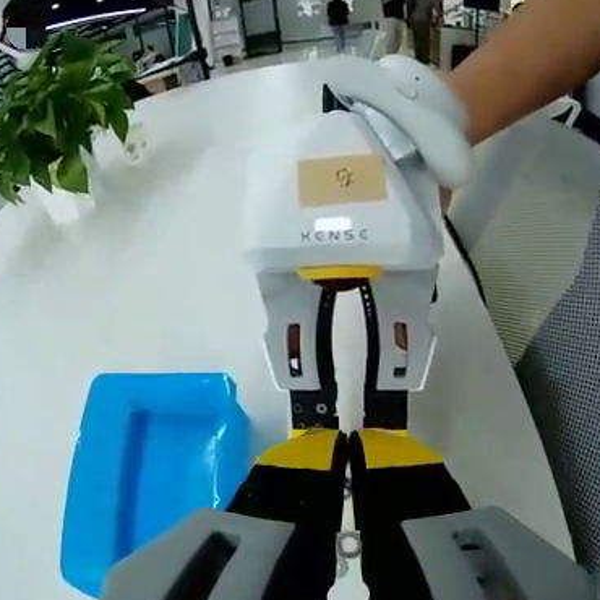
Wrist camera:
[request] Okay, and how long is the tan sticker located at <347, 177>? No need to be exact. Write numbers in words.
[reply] twenty-five millimetres
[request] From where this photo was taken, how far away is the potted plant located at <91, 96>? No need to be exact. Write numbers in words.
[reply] three hundred sixty-nine millimetres
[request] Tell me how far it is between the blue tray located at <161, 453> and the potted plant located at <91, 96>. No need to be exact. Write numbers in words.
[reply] five hundred twelve millimetres
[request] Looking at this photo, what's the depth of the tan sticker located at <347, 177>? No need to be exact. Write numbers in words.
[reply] ninety-five millimetres
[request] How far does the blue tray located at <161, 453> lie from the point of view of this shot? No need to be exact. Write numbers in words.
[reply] two hundred ten millimetres
